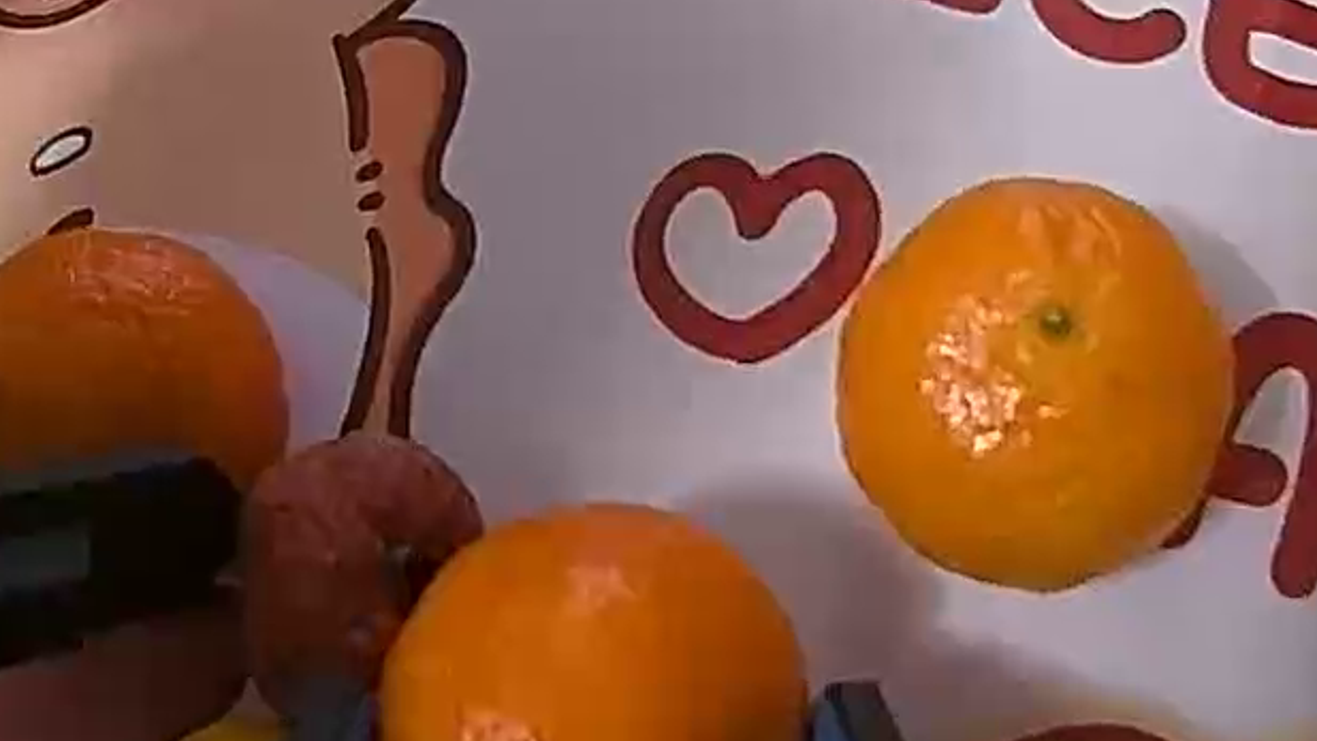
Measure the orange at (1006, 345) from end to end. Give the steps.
Physical size ~ 3.8 cm
Edges: (928, 214), (1133, 555)
Size in pixels = sqrt((1133 - 928)**2 + (555 - 214)**2) = 398 px
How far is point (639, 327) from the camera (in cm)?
16.0
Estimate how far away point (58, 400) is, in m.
0.141
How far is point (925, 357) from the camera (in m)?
0.120
